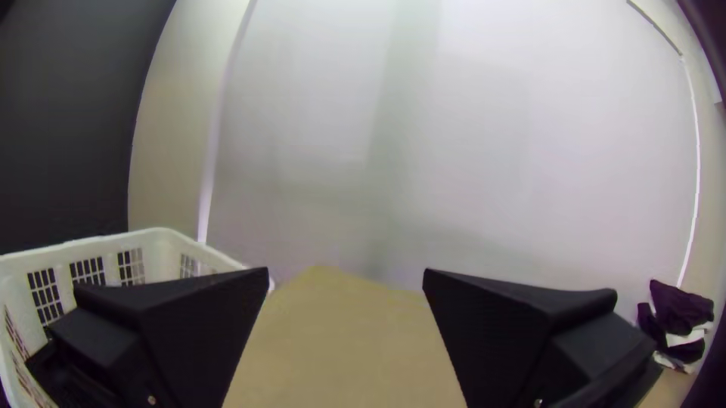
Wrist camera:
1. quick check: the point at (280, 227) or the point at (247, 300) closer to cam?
The point at (247, 300) is in front.
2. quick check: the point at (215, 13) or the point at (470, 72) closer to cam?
The point at (470, 72) is in front.
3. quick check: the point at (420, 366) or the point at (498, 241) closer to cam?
The point at (420, 366) is in front.
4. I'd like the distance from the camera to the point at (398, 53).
It's 56.7 centimetres away.
